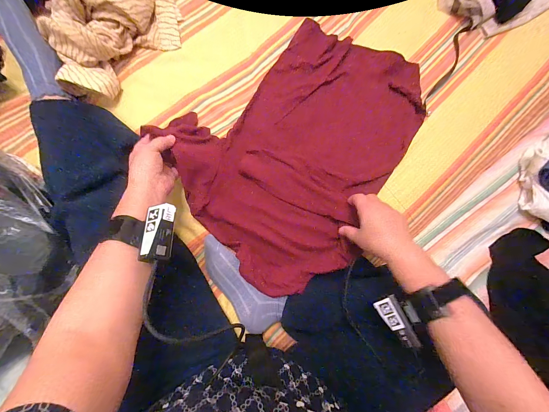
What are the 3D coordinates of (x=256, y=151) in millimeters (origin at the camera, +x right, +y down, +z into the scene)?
(-34, -105, 497)

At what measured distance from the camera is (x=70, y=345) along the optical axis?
0.22m

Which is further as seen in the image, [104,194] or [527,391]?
[104,194]

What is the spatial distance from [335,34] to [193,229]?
1.610 ft

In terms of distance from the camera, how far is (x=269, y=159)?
498mm

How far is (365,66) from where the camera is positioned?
521mm

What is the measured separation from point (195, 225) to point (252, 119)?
23.5 cm

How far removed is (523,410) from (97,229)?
55.9 centimetres

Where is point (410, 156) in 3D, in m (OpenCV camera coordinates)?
(0.275, -0.100, 0.515)

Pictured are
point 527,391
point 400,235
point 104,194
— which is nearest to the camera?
point 527,391

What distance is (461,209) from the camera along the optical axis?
54.4cm

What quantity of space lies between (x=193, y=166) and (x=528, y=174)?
2.193 ft

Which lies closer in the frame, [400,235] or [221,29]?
[400,235]

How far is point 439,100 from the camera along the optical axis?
1.724 ft

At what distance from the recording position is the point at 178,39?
20.52 inches

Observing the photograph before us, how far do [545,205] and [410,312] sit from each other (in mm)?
422

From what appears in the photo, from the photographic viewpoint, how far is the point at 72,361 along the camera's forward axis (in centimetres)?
20.9

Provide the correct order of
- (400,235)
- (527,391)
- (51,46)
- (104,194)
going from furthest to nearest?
(51,46), (104,194), (400,235), (527,391)

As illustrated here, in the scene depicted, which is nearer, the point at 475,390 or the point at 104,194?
the point at 475,390

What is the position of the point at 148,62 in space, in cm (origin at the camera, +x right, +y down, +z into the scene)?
(-25.6, -29.0, 51.8)

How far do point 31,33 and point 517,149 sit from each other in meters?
0.99

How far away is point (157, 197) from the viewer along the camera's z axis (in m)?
0.36

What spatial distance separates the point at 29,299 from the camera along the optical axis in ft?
1.02
